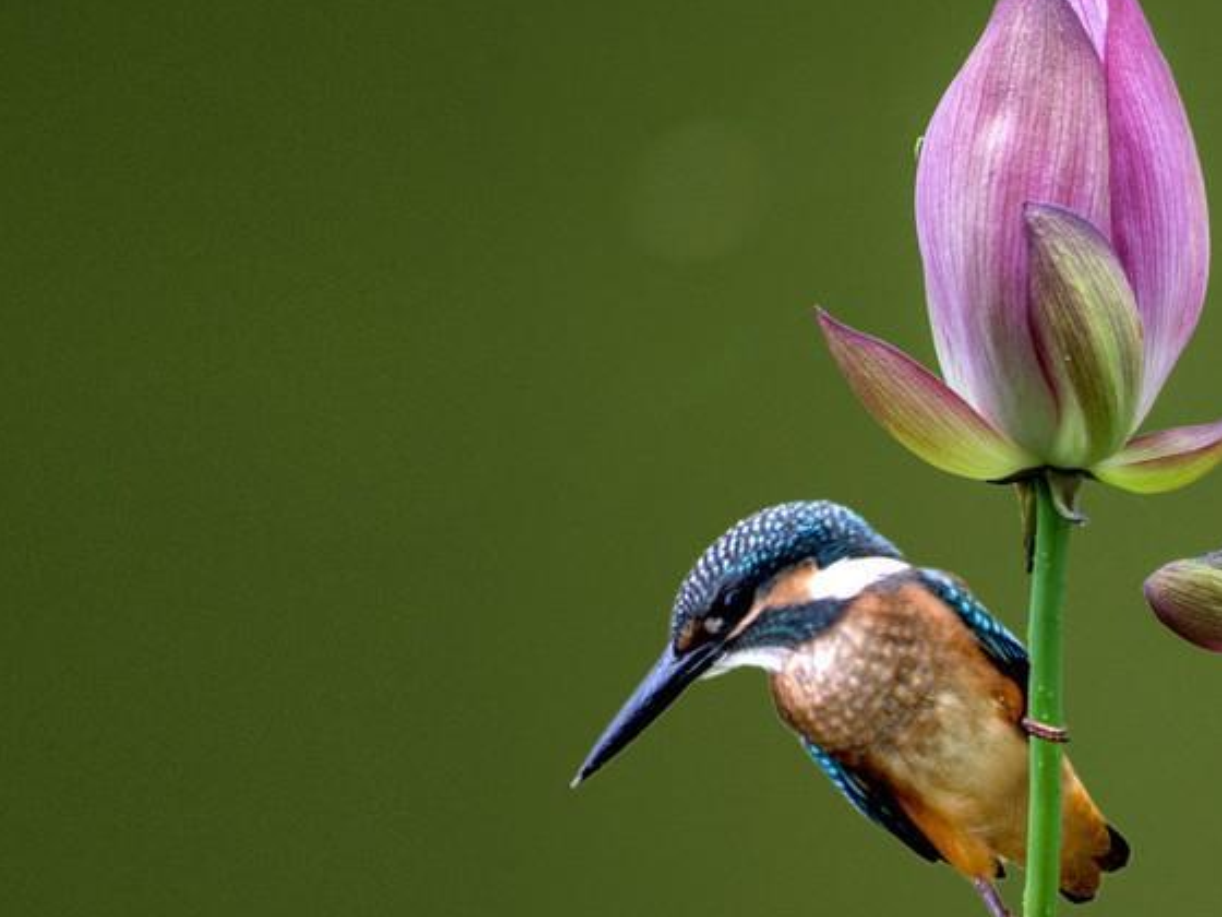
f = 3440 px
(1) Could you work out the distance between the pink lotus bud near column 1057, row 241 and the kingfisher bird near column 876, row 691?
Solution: about 11.7 centimeters
